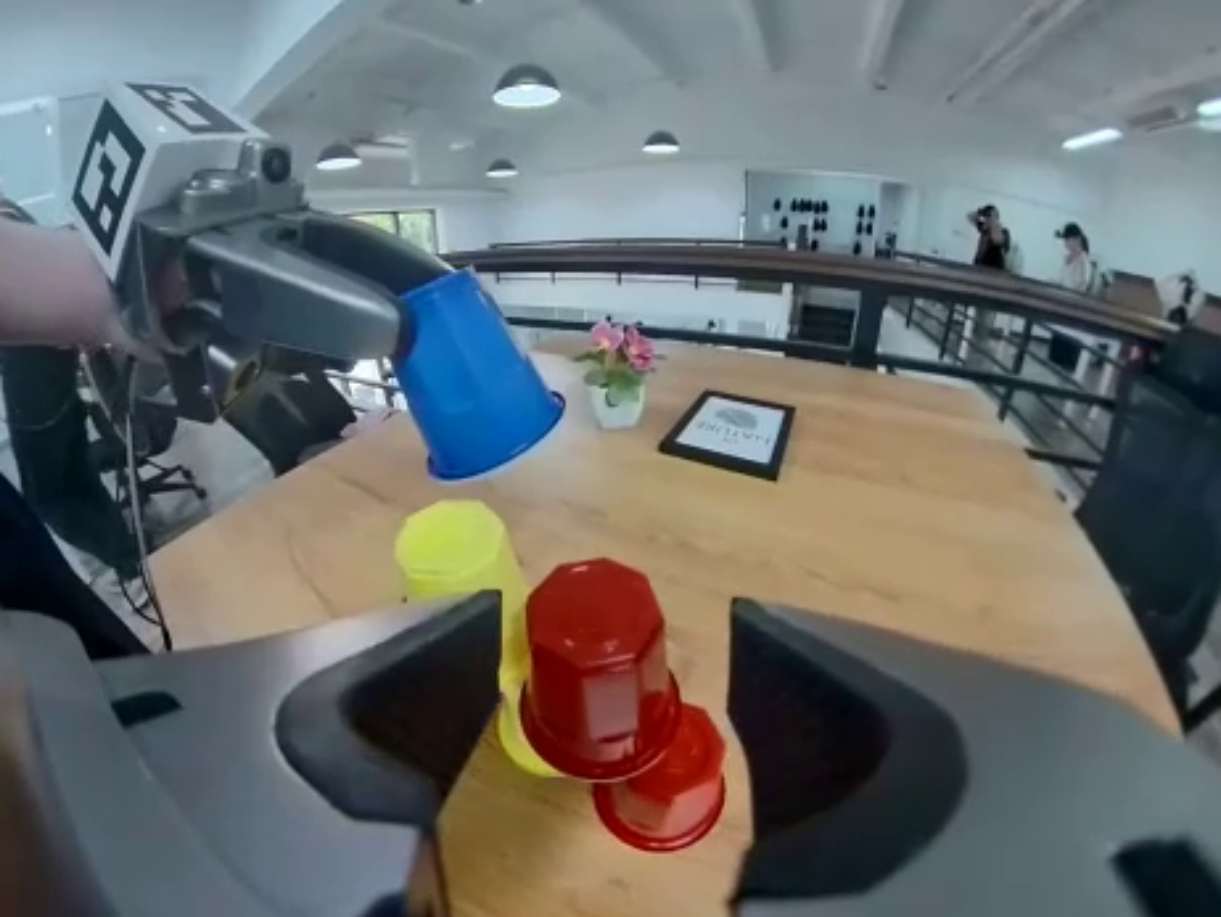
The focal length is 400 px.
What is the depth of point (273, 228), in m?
0.137
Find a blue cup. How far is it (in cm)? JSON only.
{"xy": [482, 405], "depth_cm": 15.0}
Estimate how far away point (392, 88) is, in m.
3.687
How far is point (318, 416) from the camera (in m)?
1.085
